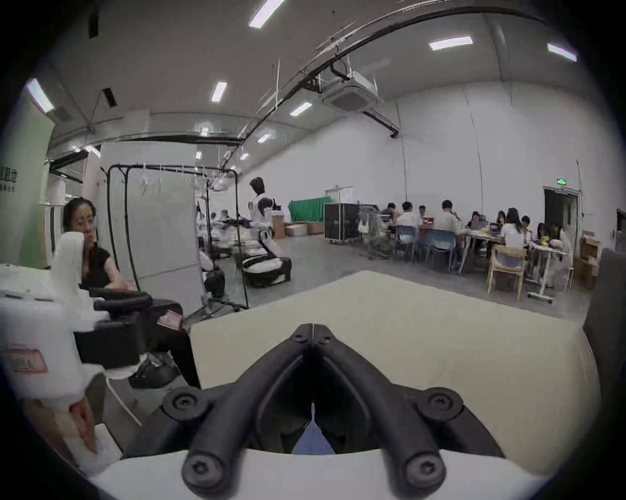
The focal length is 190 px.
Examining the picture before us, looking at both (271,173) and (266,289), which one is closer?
(266,289)

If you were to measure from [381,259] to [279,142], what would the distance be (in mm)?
8471

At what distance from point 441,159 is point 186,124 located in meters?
8.990

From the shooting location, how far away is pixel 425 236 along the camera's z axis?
3158 millimetres

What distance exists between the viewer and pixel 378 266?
11.190ft

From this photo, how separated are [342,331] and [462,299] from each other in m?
0.855

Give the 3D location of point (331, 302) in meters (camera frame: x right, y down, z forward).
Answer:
(0.113, 0.316, 1.100)

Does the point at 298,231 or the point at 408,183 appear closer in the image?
the point at 408,183

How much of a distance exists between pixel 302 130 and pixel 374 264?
305.69 inches

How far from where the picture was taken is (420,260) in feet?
11.812

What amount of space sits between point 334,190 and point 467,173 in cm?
555.0

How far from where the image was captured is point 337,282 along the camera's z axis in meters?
1.418

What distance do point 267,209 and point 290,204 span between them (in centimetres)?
768.1

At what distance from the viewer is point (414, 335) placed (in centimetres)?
69.7

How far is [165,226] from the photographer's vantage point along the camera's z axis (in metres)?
1.325

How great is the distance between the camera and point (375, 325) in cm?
82.4

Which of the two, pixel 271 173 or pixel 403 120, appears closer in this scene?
pixel 403 120

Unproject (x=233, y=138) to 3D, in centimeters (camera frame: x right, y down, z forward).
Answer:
(-262.0, -370.2, 503.8)

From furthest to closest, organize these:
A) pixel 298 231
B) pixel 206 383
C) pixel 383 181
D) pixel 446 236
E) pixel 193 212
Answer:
pixel 298 231, pixel 383 181, pixel 446 236, pixel 193 212, pixel 206 383

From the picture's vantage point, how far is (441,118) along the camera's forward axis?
3893 mm

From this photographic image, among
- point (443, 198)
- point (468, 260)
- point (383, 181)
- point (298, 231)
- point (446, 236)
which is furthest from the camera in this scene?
point (298, 231)

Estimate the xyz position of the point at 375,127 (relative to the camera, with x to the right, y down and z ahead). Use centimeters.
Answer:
(238.5, -468.3, 582.8)

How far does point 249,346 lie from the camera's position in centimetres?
69.5
